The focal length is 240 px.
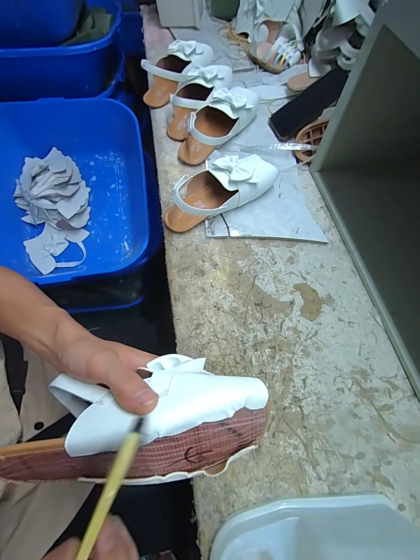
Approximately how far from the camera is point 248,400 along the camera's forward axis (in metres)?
0.179

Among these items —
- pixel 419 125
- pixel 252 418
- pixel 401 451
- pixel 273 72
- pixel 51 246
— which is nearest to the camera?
pixel 252 418

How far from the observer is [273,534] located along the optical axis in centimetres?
22.9

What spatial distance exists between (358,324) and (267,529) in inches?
10.61

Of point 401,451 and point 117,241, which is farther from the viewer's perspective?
point 117,241

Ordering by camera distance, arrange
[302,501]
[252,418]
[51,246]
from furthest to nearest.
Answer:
[51,246] → [302,501] → [252,418]

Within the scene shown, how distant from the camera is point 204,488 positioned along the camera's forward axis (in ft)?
0.909

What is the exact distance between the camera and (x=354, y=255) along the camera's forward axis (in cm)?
39.0

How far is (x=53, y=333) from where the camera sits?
0.821ft

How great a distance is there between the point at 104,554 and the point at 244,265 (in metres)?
0.337

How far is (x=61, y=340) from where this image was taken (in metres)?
0.237

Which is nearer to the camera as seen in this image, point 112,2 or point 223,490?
point 223,490

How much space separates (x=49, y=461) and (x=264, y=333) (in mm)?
270

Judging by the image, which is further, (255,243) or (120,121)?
(120,121)

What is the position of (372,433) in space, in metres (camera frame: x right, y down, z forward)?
(0.203, 0.192, 0.297)

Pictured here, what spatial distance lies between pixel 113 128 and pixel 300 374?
927 mm

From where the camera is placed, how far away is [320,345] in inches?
13.43

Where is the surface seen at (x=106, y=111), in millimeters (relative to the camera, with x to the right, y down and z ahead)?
(-337, -545, 768)

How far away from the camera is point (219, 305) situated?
366mm

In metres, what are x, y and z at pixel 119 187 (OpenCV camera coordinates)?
(-0.328, -0.337, 0.863)

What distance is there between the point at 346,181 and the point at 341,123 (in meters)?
0.112

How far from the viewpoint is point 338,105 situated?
0.355 meters

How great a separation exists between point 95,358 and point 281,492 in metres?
0.263
